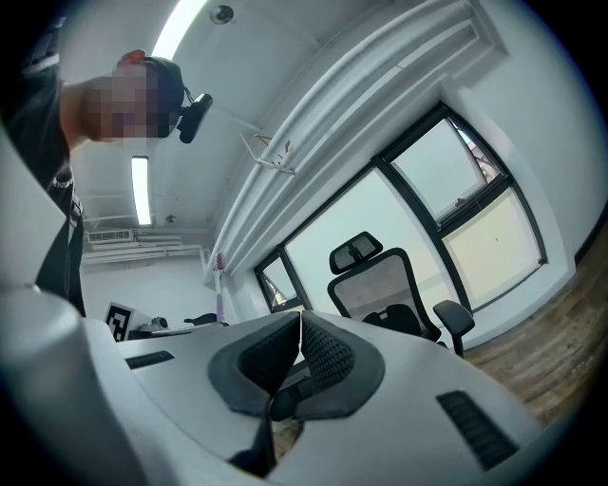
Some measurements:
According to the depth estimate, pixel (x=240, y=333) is seven centimetres from the camera.
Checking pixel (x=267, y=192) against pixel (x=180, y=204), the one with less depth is pixel (x=267, y=192).
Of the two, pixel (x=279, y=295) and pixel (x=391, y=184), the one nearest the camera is pixel (x=391, y=184).
